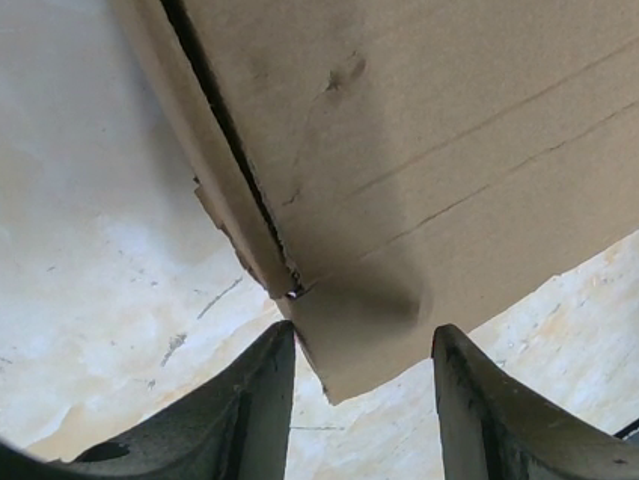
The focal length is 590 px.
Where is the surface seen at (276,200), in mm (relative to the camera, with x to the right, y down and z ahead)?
(-8, -7, 114)

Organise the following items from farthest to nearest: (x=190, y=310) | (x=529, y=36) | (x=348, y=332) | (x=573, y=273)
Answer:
(x=573, y=273)
(x=190, y=310)
(x=348, y=332)
(x=529, y=36)

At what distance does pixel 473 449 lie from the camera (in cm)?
9.6

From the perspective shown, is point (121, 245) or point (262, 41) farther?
point (121, 245)

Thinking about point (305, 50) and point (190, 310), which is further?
point (190, 310)

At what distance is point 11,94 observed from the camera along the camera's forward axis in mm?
139

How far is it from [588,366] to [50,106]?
0.330 metres

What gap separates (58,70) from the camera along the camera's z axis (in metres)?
0.141

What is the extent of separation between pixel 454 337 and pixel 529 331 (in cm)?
18.4

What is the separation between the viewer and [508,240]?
0.509 feet

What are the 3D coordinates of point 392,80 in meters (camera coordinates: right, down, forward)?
(0.014, -0.029, 0.110)

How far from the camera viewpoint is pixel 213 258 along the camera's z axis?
18.6 centimetres

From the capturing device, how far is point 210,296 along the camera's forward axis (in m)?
0.193

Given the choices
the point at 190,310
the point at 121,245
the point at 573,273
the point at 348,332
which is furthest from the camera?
the point at 573,273

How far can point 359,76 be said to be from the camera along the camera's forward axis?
0.106 metres

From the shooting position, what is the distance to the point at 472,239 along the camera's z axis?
14.7cm

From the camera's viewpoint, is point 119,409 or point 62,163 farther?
point 119,409

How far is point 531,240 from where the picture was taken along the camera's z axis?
160 mm

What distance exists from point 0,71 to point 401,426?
0.228 metres

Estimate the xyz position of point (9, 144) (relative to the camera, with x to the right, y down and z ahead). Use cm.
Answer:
(-7.2, -2.2, 14.4)

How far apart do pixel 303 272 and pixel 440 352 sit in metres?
0.038

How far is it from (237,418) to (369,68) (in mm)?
64

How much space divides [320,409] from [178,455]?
0.185 meters
